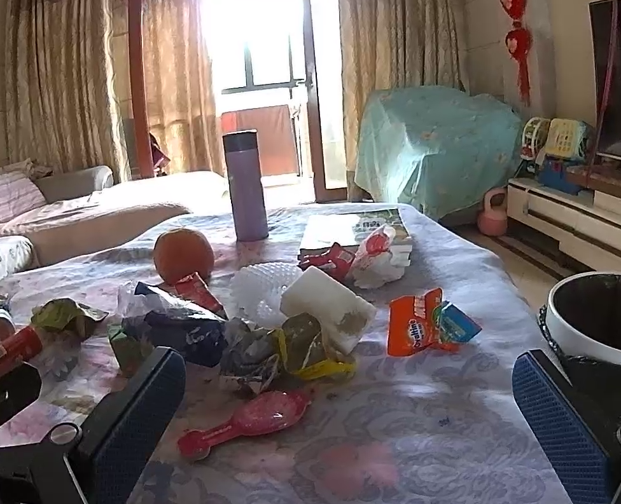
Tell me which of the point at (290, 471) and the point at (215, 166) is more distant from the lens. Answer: point at (215, 166)
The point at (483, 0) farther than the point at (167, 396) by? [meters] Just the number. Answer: 1.97
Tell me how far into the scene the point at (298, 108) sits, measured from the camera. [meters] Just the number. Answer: 3.66
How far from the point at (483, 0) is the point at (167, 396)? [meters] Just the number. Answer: 2.87
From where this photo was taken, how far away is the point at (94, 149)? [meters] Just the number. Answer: 2.33
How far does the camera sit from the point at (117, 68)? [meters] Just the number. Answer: 2.39
